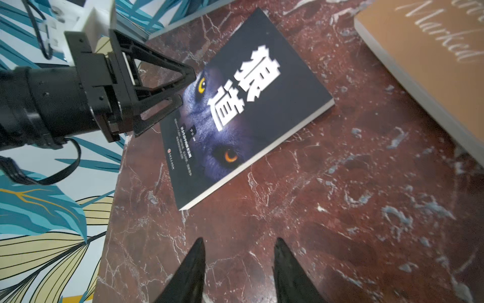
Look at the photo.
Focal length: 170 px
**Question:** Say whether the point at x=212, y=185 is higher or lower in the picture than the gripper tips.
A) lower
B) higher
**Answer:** B

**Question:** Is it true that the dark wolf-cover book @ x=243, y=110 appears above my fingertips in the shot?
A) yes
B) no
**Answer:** A

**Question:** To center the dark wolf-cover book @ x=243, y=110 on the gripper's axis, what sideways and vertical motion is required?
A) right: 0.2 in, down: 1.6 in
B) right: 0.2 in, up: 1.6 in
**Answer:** B

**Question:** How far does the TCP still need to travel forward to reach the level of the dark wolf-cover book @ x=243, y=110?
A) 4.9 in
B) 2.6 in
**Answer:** A

